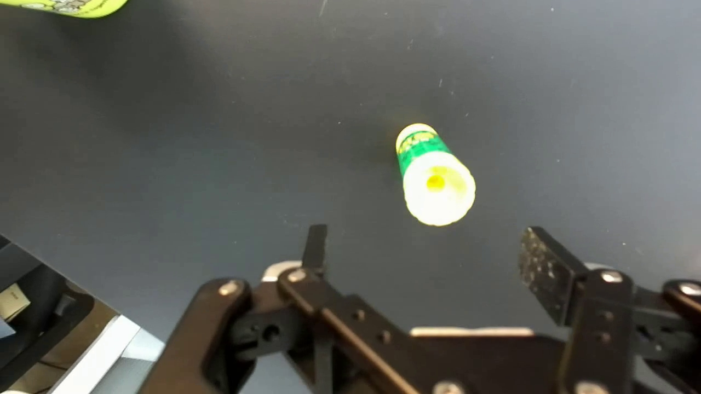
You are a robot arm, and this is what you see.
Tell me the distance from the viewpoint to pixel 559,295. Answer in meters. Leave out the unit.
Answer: 0.133
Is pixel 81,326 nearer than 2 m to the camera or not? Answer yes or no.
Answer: yes
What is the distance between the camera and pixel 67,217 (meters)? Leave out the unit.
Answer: 0.326
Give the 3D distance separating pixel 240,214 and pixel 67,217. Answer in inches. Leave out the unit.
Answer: 5.6
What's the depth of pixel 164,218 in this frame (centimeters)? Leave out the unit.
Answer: 32.0
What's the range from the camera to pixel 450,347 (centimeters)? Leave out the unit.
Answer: 9.1
